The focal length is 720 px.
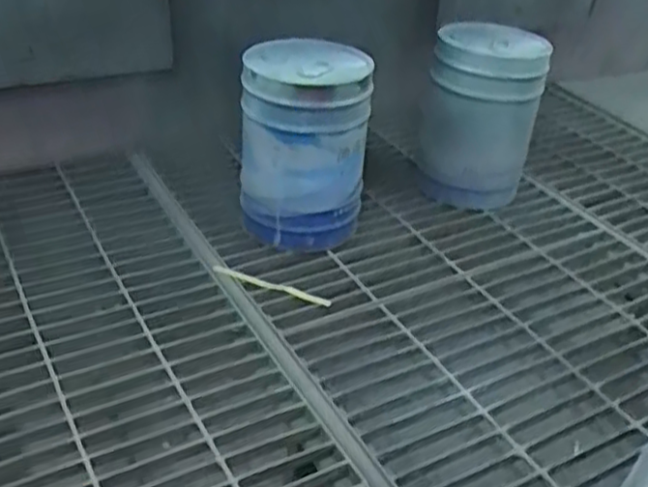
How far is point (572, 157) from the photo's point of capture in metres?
1.989

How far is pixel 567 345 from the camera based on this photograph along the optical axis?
4.550ft

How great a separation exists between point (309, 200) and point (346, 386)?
0.452m

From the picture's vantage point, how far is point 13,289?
1307mm

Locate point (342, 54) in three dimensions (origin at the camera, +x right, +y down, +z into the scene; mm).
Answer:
(38, -379, 1449)

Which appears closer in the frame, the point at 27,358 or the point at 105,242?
the point at 27,358

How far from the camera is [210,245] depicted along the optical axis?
164.1 cm

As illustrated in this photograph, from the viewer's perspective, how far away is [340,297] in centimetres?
141.7

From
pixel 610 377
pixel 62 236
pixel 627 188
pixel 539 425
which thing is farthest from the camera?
pixel 627 188

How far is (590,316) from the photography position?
1.458m

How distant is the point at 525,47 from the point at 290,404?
104.3 centimetres

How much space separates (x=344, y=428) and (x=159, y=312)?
16.00 inches

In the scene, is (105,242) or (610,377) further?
(105,242)

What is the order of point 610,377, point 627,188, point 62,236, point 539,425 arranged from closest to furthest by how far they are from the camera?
point 539,425, point 610,377, point 62,236, point 627,188

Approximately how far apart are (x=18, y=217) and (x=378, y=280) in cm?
79.5

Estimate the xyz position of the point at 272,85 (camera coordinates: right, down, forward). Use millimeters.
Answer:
(-99, -302, 1380)

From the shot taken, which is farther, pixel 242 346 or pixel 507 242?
pixel 507 242

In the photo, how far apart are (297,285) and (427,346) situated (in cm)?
28.0

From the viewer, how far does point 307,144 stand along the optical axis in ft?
4.774

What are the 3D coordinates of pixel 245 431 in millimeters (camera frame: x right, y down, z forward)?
(-124, 295, 1131)

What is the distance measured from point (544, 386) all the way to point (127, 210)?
0.964 metres

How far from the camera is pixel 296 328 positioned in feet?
4.419

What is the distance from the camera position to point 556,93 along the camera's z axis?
7.948 feet
